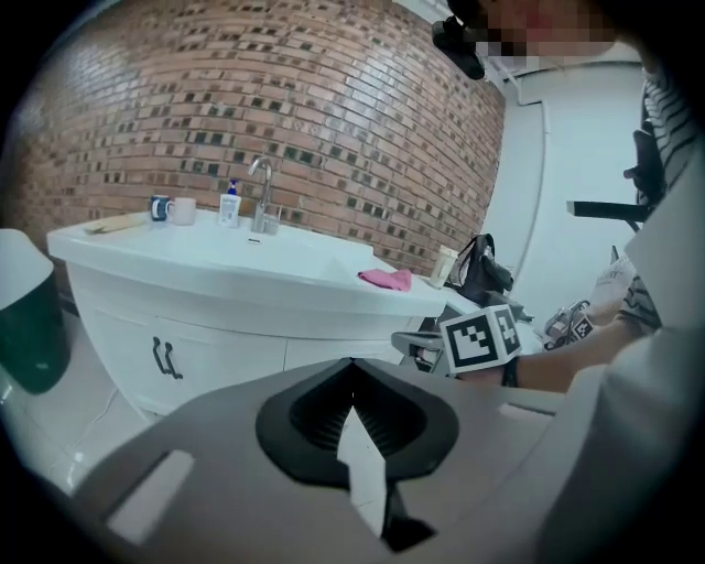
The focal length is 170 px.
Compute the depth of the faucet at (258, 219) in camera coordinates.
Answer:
Estimated at 541 millimetres.
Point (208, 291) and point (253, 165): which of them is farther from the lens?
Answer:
Point (253, 165) is the farther one.
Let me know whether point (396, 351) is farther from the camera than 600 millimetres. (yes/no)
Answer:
no
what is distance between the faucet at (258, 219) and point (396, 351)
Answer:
roughly 639 millimetres
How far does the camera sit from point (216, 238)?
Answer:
About 399 millimetres.
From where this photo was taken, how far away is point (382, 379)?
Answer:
I'd estimate 75 millimetres.
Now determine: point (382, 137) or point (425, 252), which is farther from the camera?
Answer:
I'd go with point (425, 252).
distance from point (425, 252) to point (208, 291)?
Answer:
About 1016 millimetres apart.
